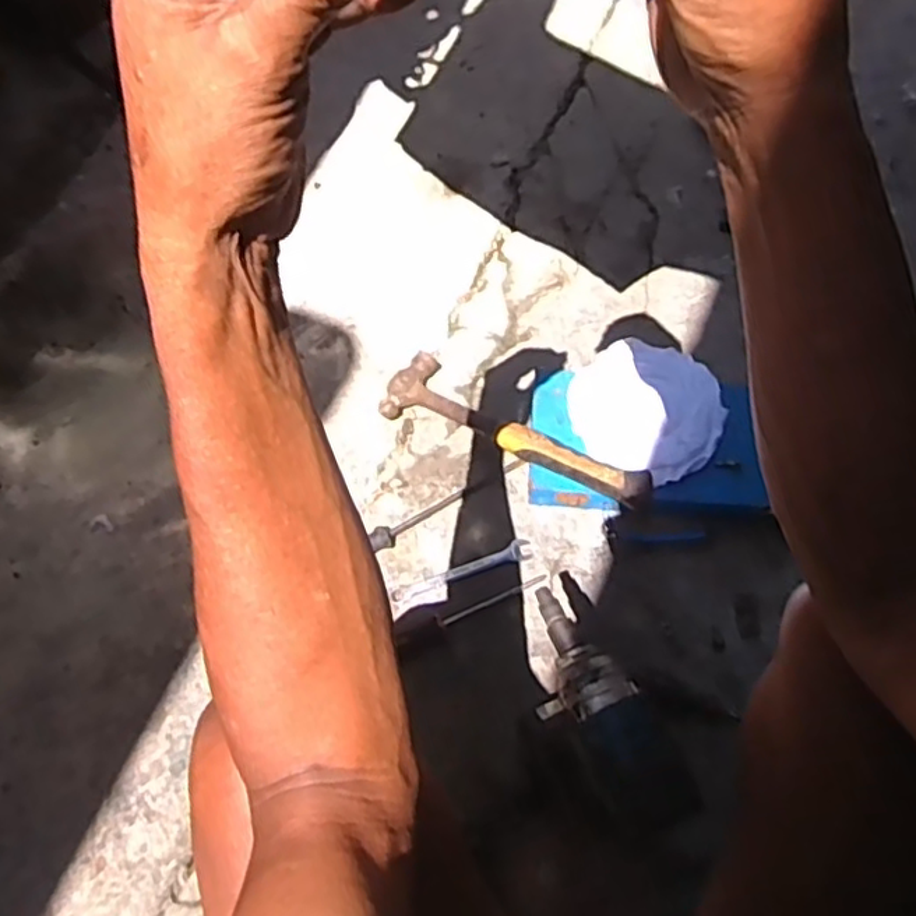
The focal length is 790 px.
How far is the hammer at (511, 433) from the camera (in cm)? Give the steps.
Edges: (388, 383), (651, 478)
Actual span parallel to the image plane ≈ 30.4 cm
Span in the image = sqrt((651 - 388)^2 + (478 - 383)^2) = 280 px
Depth = focal length * actual span / span in the image = 790 * 30.4 / 280 = 85.8 cm
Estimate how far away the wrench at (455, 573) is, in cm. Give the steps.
Edges: (393, 601), (530, 545)
Actual span parallel to the image plane ≈ 15.9 cm
Span in the image = sqrt((530 - 393)^2 + (601 - 545)^2) = 148 px
Depth = focal length * actual span / span in the image = 790 * 15.9 / 148 = 84.9 cm
